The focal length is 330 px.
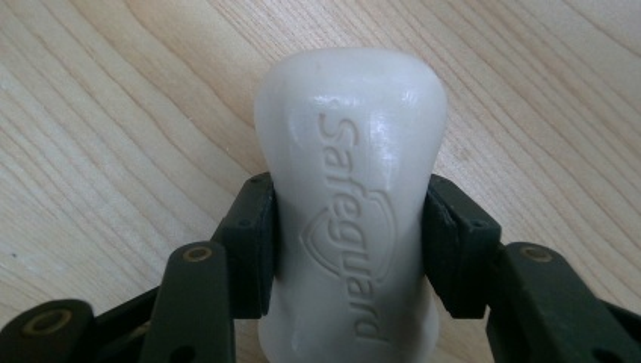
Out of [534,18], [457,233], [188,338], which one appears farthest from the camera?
[534,18]

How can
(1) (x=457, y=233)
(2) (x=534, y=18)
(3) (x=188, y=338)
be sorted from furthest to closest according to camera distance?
(2) (x=534, y=18), (1) (x=457, y=233), (3) (x=188, y=338)

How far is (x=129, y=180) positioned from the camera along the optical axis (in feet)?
0.35

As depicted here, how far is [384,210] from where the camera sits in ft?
0.24

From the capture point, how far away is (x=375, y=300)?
0.07 m

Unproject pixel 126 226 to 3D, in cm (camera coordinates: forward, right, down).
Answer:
(11.0, -6.5, 1.5)

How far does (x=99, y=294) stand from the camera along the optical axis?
11.2 centimetres

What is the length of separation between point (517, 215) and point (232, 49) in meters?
0.11

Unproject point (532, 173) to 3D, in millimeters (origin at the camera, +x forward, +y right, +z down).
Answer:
(107, 70, -3)

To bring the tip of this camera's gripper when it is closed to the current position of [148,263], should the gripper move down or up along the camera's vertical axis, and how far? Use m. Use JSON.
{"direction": "down", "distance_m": 0.022}

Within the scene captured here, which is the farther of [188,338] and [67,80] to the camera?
[67,80]

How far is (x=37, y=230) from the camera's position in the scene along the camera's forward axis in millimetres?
110

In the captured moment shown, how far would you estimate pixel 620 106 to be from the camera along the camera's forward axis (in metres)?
0.10

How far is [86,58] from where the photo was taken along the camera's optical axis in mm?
104

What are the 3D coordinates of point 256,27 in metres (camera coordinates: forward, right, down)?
(0.103, -0.020, -0.048)

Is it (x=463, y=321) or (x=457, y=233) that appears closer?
(x=457, y=233)

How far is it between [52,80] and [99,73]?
1.6cm

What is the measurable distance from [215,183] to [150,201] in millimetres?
23

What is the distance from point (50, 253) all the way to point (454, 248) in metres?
0.13

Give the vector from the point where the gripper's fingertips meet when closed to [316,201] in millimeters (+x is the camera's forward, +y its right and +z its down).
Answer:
(-40, -10, -2)

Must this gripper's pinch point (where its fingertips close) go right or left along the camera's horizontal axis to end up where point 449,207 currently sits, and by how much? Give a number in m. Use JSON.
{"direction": "right", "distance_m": 0.021}

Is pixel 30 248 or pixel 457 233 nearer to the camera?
pixel 457 233

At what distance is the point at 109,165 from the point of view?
108mm

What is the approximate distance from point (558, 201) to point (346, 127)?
86 mm

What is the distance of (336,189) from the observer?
7.1cm

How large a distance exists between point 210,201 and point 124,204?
0.03m

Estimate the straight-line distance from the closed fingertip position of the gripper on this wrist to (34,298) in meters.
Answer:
0.11
